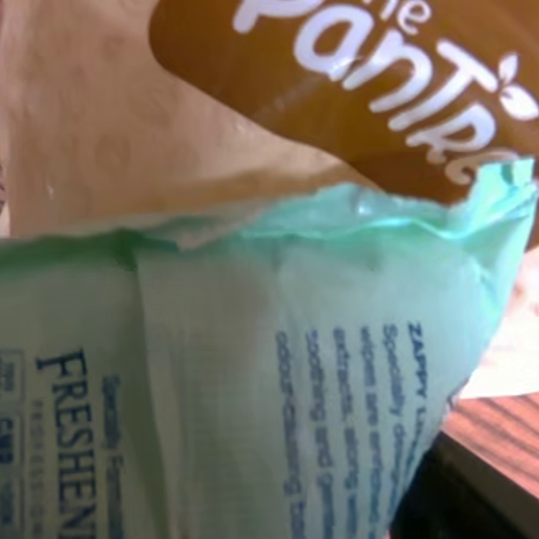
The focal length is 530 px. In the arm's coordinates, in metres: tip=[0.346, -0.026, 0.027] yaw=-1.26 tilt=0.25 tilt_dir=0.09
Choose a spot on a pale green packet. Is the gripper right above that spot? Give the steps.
Pale green packet: at (128, 381)
Spot straight below the gripper: (192, 353)
Error right in the picture ≈ -0.009 m
Error up in the picture ≈ 0.026 m, after correcting for the viewing angle (in raw pixels, the point is below the landing spot)
Picture right, in the arm's axes = (cos(yaw), sin(yaw)) = (cos(-1.26), sin(-1.26)) = (0.306, -0.952)
Picture up, in the arm's axes = (-sin(yaw), cos(yaw)) = (0.952, 0.306)
Move = error right * picture right + error up * picture up = -0.009 * (0.306, -0.952) + 0.026 * (0.952, 0.306) = (0.022, 0.017) m
Goal = tip + move = (0.346, -0.026) + (0.022, 0.017) = (0.368, -0.009) m
Distance to move = sqrt(0.022^2 + 0.017^2) = 0.028 m
Lined up (within 0.02 m)? 0.028 >= 0.02, so no
